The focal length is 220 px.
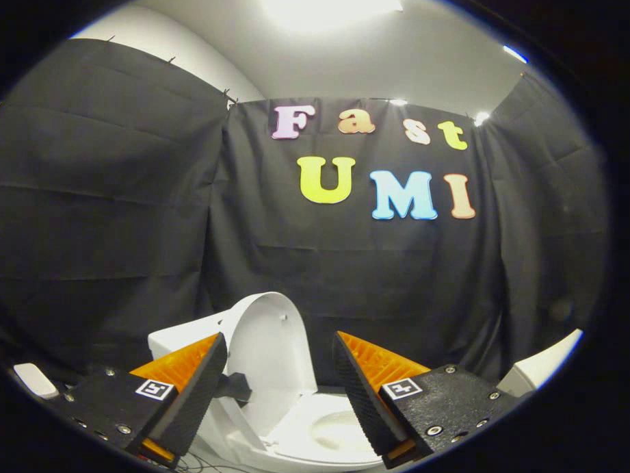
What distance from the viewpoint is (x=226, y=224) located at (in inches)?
44.15

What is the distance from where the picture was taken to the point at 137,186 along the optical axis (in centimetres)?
75.8

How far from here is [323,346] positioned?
3.235 ft

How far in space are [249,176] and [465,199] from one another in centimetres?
121.7

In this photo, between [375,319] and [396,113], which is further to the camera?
[396,113]

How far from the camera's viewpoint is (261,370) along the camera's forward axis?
1.110 feet

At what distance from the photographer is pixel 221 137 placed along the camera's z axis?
1.27m

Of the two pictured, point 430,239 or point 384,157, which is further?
point 384,157

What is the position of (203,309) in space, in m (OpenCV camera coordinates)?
(-0.574, 0.438, 1.011)

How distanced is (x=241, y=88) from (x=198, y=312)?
2.78 meters

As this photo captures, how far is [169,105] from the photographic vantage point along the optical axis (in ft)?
2.85

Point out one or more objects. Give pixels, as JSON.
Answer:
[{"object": "white tank", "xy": [176, 339]}, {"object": "white toilet", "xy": [321, 435]}, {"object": "bright ceiling light", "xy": [327, 4]}]

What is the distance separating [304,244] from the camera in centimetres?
110.0

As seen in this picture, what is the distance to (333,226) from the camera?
1.10m

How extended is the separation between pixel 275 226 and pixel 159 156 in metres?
0.75

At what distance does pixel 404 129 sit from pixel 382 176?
1.487ft

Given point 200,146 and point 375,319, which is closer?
point 375,319

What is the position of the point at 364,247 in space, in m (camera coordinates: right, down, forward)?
(0.240, 0.058, 1.055)
